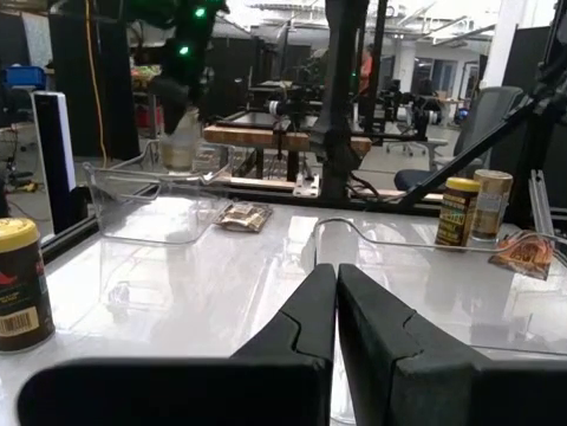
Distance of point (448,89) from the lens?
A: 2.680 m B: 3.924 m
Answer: B
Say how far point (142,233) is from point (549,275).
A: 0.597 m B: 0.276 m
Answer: A
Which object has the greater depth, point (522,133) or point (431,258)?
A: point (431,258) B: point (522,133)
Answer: B
